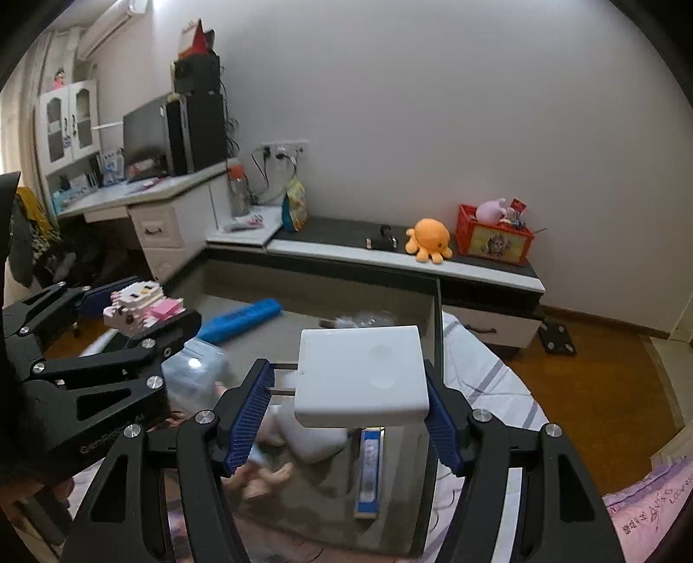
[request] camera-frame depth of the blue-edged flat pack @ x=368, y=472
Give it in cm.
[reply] roughly 14.1 cm
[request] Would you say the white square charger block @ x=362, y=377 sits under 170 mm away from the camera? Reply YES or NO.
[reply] YES
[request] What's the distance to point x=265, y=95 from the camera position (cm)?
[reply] roughly 95.9 cm
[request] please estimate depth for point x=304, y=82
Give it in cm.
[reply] roughly 89.9 cm
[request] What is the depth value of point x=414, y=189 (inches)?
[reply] roughly 44.0 in
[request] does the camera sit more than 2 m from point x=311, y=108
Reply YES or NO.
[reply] NO
